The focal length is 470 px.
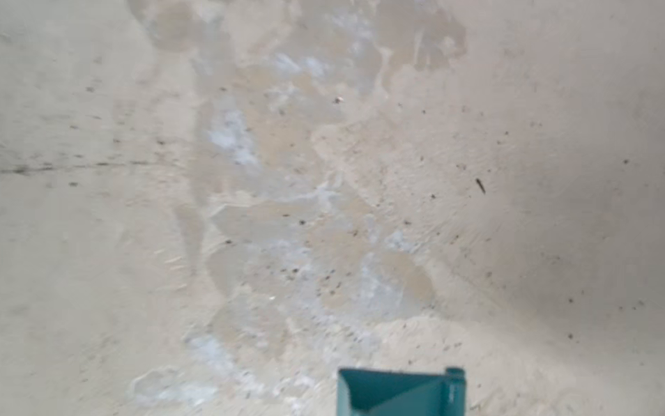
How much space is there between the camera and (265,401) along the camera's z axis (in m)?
0.170

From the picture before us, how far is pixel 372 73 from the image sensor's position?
17.0cm

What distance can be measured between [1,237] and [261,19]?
12.6cm

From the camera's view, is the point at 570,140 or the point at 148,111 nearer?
the point at 570,140

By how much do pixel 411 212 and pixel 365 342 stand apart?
0.150ft

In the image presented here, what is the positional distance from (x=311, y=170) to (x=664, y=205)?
12.2cm

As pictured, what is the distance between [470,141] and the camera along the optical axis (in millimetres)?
161

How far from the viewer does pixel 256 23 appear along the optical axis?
0.595 ft

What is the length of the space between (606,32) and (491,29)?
0.128 feet

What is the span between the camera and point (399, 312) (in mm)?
162

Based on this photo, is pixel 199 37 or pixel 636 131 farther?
pixel 199 37

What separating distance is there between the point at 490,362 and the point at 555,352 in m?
0.022

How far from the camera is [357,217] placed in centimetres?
16.8

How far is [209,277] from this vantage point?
178mm

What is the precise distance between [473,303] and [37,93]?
0.180m

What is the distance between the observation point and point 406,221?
0.537 ft

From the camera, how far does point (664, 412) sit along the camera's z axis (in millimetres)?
140

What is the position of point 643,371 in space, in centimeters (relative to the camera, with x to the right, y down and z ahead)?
(10.4, 5.1, 14.2)

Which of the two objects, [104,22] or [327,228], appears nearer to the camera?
[327,228]

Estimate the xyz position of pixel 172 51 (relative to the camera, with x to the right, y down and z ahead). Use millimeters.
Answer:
(-58, -54, 188)

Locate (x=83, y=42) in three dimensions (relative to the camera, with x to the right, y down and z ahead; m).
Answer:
(-0.092, -0.058, 0.196)
